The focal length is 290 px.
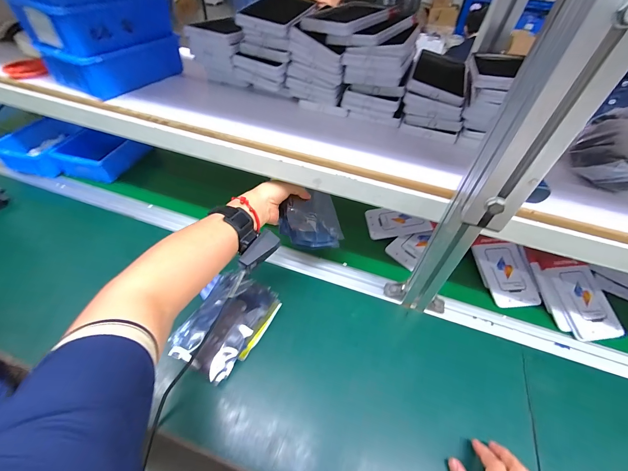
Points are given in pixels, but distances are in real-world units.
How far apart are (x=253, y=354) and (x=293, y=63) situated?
1.527 ft

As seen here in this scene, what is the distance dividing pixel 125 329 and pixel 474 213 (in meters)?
0.35

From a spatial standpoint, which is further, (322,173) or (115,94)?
(115,94)

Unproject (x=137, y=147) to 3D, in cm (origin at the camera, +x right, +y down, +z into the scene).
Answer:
(-42.1, -21.2, 68.5)

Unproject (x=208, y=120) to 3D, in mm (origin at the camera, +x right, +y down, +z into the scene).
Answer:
(-221, -241, 600)

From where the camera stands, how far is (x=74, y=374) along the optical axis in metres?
0.21

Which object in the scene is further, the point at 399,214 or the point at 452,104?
the point at 399,214

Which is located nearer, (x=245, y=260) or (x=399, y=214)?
(x=245, y=260)

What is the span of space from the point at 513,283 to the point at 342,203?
380 mm

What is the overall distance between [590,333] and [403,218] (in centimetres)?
36.6

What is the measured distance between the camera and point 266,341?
45.0 centimetres

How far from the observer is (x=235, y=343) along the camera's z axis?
1.419ft

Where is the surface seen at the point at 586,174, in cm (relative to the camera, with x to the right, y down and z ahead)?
(36.3, -8.1, 38.2)

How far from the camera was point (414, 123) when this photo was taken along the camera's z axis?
0.47 meters

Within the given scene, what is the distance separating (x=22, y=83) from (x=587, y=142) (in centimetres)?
90.4

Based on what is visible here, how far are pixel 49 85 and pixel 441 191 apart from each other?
2.124 ft

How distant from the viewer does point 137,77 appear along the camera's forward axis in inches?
19.50

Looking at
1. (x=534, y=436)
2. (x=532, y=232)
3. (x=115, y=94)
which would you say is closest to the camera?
(x=534, y=436)

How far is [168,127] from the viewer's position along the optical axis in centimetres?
44.9

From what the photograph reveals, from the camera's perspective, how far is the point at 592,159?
15.42 inches

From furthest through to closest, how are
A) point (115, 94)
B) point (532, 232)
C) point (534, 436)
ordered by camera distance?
point (532, 232) → point (115, 94) → point (534, 436)

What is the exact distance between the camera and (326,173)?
417mm

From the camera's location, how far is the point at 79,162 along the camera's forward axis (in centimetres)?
61.5
